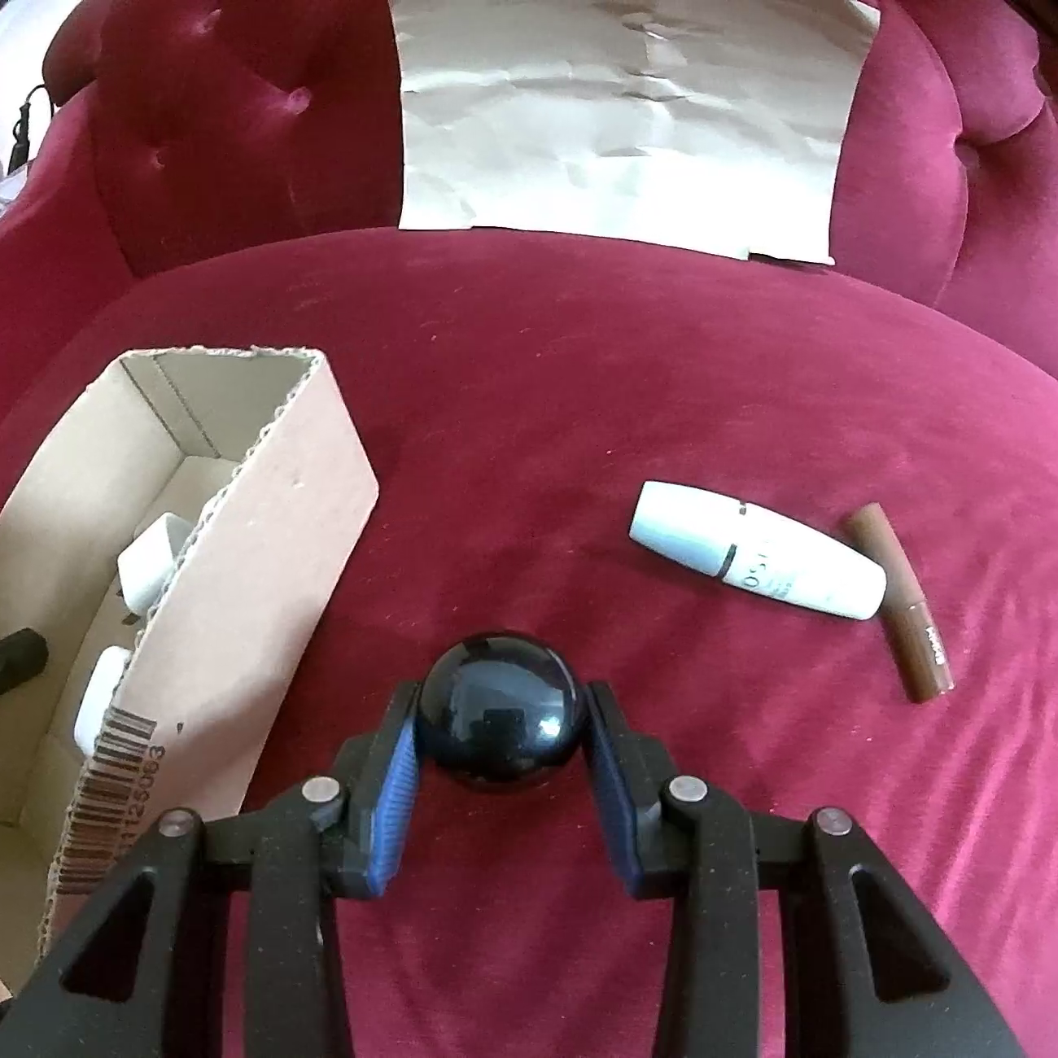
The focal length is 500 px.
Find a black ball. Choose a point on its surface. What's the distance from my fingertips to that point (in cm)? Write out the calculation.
Where the fingertips would meet: at (510, 702), depth ≈ 12.9 cm
Black ball: at (503, 710), depth ≈ 10.0 cm
Ahead = object depth − fingertip depth = 10.0 − 12.9 = -2.9 cm
Right of the fingertips ≈ -0.2 cm
Down from the fingertips ≈ -0.6 cm
Total distance = √(ahead² + right² + down²) = √((-2.9)² + (-0.2)² + (-0.6)²) = 3.0 cm
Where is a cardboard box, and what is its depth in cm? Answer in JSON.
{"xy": [181, 431], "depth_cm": 18.6}
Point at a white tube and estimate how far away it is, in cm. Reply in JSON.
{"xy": [756, 548], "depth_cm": 13.7}
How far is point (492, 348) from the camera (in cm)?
21.9
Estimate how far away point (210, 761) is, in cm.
11.4
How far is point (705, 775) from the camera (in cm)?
13.1
